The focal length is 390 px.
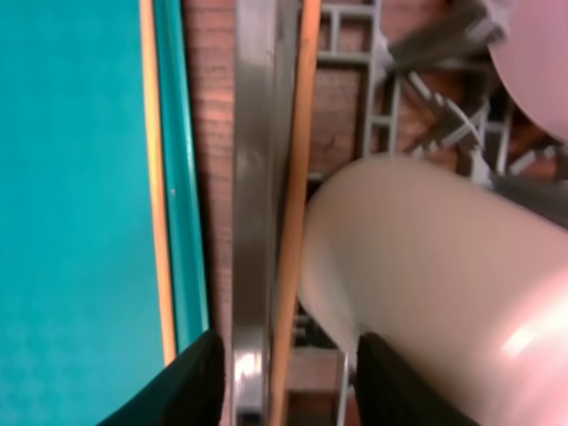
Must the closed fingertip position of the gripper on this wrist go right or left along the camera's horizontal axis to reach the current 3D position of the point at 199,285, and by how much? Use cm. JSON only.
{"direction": "left", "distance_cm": 4.4}

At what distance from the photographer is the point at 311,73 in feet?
0.510

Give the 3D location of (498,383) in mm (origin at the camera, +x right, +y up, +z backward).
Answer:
(39, -31, -69)

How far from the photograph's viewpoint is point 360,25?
167mm

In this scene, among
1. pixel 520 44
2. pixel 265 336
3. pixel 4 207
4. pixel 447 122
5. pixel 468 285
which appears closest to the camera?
pixel 468 285

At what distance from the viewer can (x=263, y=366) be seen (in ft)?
0.333

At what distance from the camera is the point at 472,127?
0.166 metres

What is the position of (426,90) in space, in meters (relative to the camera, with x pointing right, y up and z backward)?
(0.063, 0.054, -0.169)

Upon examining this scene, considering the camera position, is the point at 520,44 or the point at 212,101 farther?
the point at 212,101

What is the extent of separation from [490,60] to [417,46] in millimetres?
36

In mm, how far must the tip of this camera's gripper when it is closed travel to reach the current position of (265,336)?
8

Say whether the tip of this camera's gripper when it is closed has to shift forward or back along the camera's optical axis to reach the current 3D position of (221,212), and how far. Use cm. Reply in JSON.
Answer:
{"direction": "forward", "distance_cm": 10.0}

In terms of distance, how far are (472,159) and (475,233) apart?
100mm

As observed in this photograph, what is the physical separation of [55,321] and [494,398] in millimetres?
217

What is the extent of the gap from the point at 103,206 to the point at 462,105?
180 millimetres

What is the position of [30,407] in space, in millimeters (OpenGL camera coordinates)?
(-146, -112, -222)

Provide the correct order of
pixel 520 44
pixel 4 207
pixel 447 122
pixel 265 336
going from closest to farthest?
1. pixel 265 336
2. pixel 520 44
3. pixel 447 122
4. pixel 4 207

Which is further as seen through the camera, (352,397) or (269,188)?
(352,397)

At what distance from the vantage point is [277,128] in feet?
0.336

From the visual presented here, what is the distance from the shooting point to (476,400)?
7.0 cm

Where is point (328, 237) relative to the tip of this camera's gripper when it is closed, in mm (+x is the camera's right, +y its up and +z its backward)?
(14, 26, -35)

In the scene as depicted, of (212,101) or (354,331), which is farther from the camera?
(212,101)

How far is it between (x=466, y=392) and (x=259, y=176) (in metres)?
0.061

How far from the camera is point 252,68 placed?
0.280 feet

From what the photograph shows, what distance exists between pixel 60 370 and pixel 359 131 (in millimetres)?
209

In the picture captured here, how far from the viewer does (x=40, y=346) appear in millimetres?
213

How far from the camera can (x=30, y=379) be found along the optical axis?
218 millimetres
